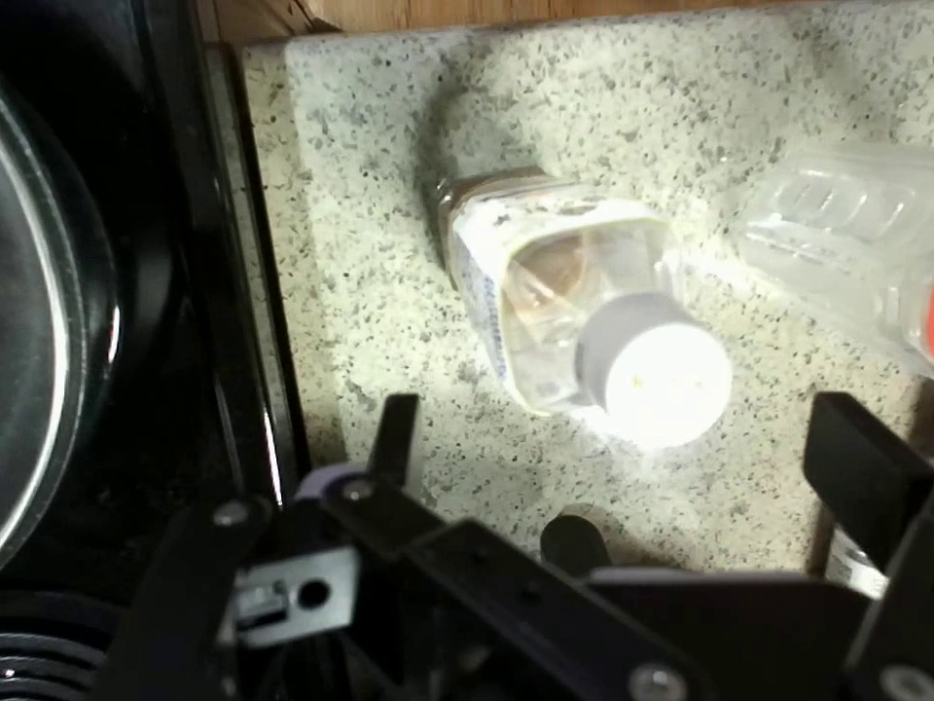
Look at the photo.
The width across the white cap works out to 36 millimetres.
